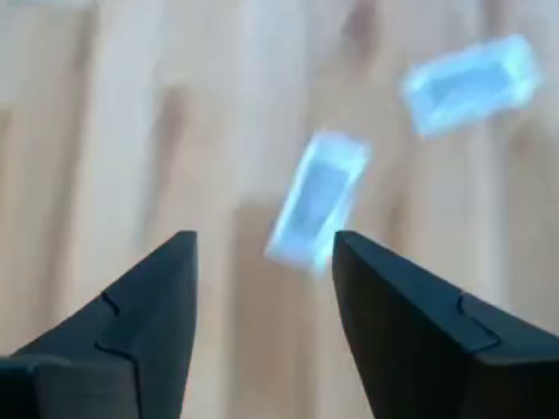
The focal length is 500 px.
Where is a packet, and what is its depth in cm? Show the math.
Location: (316, 200)
Edges: (294, 264), (346, 134)
Size in pixels = √((346 − 294)² + (264 − 134)²) = 140 px
Actual size ≈ 7.3 cm
Distance = focal length × actual size / size in pixels = 500 × 7.3 / 140 = 26.1 cm
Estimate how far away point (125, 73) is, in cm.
28.3
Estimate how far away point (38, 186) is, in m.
0.272
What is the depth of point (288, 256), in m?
0.247
